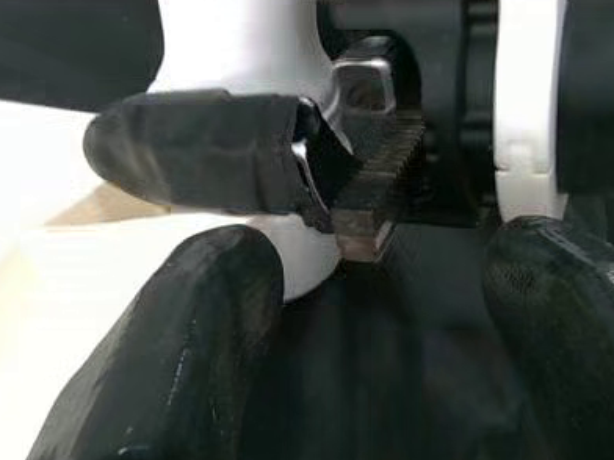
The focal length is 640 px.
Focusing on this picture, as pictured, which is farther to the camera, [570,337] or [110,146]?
[110,146]

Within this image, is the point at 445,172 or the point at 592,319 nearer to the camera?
the point at 592,319

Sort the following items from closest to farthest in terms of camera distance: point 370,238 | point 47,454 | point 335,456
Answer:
point 47,454
point 370,238
point 335,456

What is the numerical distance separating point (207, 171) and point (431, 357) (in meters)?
0.098

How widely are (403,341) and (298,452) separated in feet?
0.151

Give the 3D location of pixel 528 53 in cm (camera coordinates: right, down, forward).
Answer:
(4.0, -3.2, 11.1)

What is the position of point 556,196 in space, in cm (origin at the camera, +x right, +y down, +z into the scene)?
(5.0, -0.7, 12.5)

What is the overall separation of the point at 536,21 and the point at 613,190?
0.037 meters

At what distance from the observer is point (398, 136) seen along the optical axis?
0.130m

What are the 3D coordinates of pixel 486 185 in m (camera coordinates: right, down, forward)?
(0.037, -0.009, 0.128)

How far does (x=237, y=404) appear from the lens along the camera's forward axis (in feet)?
0.256

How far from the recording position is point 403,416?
18.1 cm

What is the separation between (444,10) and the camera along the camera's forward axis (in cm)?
11.6

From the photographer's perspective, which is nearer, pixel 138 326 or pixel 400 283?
pixel 138 326

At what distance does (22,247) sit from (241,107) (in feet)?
0.248

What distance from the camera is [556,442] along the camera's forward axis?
7.5 cm

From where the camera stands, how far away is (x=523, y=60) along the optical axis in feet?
0.364

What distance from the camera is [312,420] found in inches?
7.06

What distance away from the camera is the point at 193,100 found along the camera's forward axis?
13.3 centimetres

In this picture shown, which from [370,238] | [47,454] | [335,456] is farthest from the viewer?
[335,456]

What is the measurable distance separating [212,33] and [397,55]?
48mm

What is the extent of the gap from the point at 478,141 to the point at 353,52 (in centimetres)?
3.1

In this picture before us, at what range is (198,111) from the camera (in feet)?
0.429
